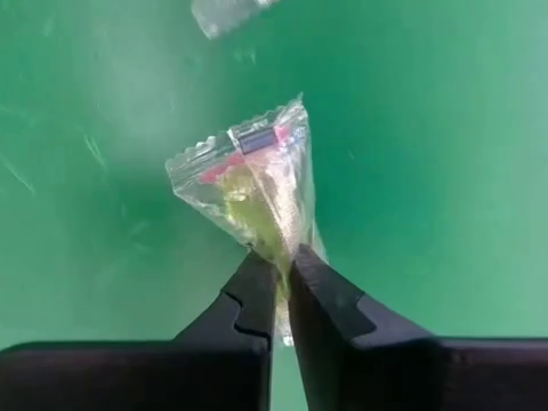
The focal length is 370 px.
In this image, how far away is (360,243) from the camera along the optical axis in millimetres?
123

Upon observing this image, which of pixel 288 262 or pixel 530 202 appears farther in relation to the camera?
pixel 530 202

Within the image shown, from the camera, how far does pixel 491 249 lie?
0.13 m

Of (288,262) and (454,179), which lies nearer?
(288,262)

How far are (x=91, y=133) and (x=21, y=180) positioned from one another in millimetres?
28

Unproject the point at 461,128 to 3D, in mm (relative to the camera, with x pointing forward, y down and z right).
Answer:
(115, -23, 57)

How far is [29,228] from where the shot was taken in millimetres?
115

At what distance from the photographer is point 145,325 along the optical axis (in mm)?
126

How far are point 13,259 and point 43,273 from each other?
0.01m

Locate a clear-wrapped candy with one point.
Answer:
(254, 184)

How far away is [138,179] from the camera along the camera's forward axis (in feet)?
0.37

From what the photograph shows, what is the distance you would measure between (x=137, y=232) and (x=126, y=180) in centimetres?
1.7

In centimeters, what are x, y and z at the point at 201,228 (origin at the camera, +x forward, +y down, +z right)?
(11.9, 0.7, -2.3)

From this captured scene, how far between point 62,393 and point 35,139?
0.10m

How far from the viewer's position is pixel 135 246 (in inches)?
4.67

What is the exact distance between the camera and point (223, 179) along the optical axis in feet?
0.35

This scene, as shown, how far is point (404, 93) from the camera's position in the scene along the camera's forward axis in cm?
11.2
